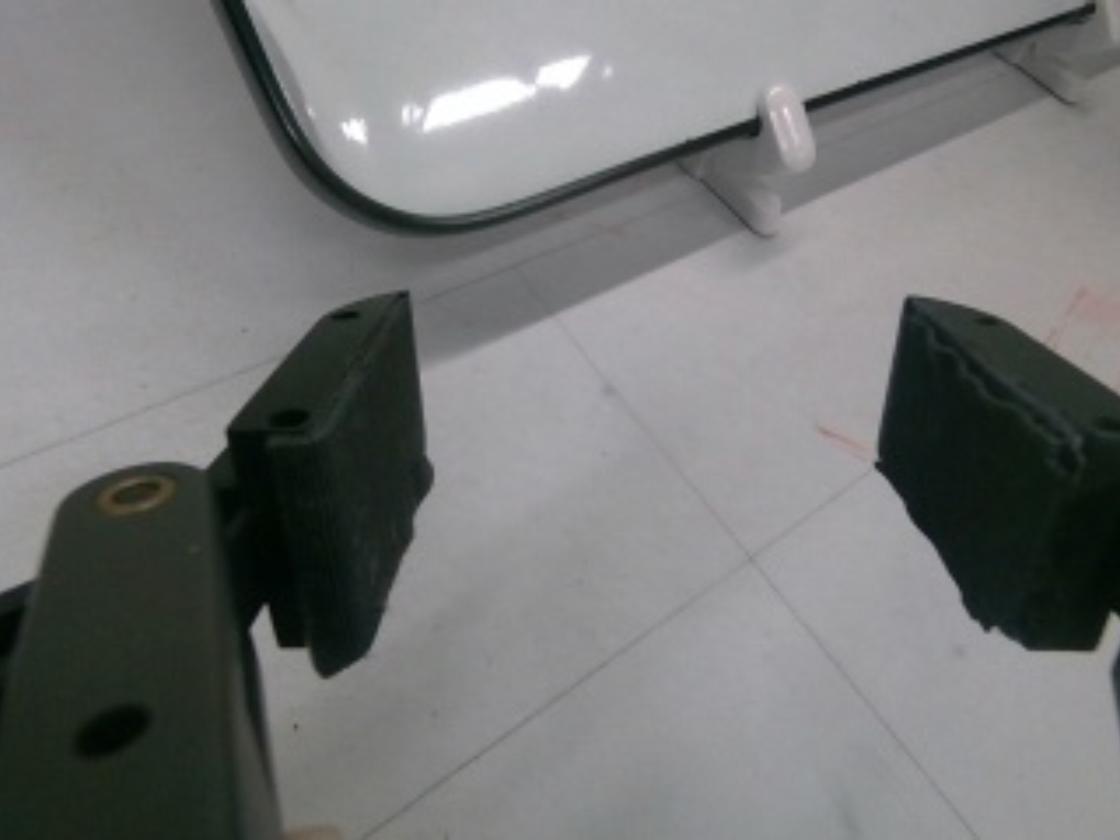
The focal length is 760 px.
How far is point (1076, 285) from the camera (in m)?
0.233
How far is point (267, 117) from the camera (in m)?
0.138
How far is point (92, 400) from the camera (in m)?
0.149
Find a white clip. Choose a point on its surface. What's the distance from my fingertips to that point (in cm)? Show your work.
Where the fingertips would meet: pixel (642, 387), depth ≈ 10.8 cm
White clip: pixel (740, 166), depth ≈ 20.5 cm
Forward = object depth − fingertip depth = 20.5 − 10.8 = 9.7 cm
Right of the fingertips ≈ 3.1 cm
Down from the fingertips ≈ -6.4 cm
Distance = √(forward² + right² + down²) = √(9.7² + 3.1² + (-6.4)²) = 12.0 cm
